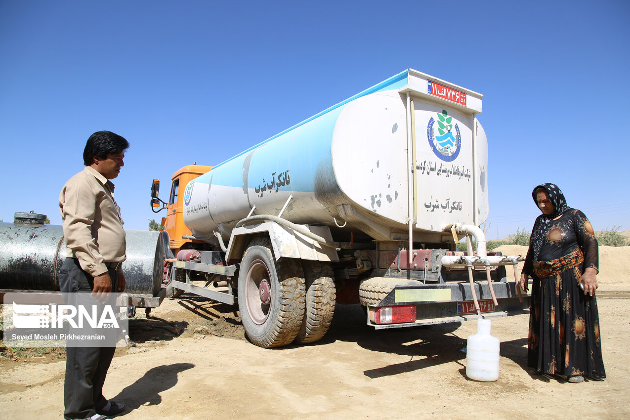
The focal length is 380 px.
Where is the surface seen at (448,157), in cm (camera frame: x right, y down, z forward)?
(151, -60, 432)

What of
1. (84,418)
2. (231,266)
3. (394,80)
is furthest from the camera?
(231,266)

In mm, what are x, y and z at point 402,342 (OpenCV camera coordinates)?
(1145, 1718, 4961)

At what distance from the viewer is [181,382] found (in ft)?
10.9

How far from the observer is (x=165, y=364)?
383 cm

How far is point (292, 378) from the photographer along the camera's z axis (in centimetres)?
351

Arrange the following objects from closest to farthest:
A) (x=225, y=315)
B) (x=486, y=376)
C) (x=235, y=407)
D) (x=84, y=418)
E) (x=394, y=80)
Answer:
1. (x=84, y=418)
2. (x=235, y=407)
3. (x=486, y=376)
4. (x=394, y=80)
5. (x=225, y=315)

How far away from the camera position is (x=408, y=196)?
13.0 feet

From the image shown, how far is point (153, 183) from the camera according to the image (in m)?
9.12

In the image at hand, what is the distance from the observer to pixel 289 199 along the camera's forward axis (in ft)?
15.1

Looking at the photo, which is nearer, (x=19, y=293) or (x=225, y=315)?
(x=19, y=293)

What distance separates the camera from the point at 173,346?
183 inches

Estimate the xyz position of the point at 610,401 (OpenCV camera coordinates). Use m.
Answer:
(2.32, 1.51, 3.00)

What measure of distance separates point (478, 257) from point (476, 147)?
1.57 m

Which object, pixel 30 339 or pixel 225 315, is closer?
pixel 30 339

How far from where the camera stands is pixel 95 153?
2.57 meters

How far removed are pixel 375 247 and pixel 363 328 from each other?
193 centimetres

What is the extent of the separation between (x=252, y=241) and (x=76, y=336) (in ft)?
9.69

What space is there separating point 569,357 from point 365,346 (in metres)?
2.14

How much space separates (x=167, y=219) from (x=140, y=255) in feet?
16.6

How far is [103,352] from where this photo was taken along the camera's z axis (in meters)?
2.44

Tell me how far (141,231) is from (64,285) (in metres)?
3.15

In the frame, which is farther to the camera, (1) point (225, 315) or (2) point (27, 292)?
(1) point (225, 315)
